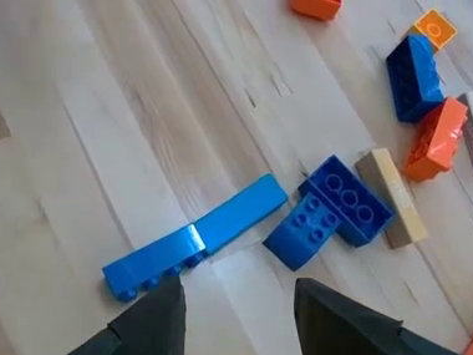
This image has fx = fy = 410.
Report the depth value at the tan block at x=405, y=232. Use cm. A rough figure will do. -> 30
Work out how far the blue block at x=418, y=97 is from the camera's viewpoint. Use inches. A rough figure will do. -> 13
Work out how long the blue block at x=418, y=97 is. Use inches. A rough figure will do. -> 3
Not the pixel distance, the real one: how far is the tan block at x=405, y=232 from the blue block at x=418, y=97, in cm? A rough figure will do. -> 11
